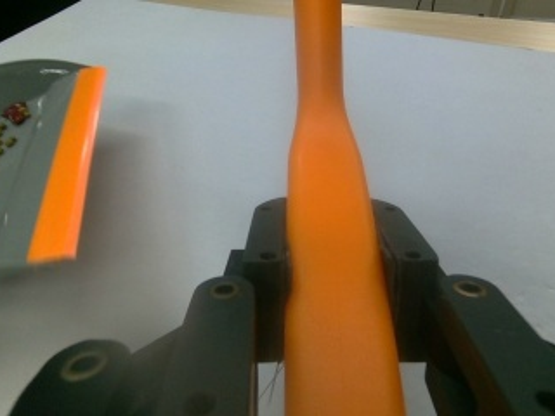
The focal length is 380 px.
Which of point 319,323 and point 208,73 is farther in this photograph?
point 208,73

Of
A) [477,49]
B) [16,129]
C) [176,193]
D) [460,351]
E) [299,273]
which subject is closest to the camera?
[460,351]

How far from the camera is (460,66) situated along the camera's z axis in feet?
0.950

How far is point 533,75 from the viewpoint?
26.8 cm

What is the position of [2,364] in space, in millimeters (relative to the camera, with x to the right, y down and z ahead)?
(-127, 73, 178)

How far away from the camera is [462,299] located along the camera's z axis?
6.6 cm

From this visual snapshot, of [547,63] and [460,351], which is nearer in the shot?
[460,351]

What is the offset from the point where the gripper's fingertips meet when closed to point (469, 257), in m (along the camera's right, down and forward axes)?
(0.080, 0.018, 0.067)

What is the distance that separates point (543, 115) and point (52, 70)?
0.343m

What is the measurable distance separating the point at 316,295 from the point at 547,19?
147.9 cm

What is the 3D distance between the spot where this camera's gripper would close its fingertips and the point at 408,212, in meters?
0.108

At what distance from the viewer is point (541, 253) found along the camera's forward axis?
0.573ft

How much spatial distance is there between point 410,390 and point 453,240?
83 mm

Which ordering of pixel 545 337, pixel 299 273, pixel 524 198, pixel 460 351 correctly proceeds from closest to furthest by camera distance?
pixel 460 351 < pixel 299 273 < pixel 545 337 < pixel 524 198

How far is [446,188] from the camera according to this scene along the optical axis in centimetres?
21.0

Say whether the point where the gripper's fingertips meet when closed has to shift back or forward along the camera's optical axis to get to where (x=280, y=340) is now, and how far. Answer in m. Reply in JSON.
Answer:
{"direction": "back", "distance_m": 0.032}

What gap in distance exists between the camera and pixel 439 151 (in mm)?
230

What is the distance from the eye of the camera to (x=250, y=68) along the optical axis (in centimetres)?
33.3

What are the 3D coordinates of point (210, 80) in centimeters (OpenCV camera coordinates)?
(-5.8, -11.1, 32.9)

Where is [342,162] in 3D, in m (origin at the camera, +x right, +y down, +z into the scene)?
(0.019, -0.013, 0.109)

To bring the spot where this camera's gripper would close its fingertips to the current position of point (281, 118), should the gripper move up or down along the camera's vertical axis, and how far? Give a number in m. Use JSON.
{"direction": "up", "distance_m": 0.072}

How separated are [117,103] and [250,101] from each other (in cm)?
11.9

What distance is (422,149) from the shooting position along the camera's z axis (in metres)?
0.233

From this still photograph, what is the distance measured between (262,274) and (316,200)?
0.027 m

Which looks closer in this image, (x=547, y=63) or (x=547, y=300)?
(x=547, y=300)

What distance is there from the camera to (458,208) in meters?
0.199

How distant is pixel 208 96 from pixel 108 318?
194 millimetres
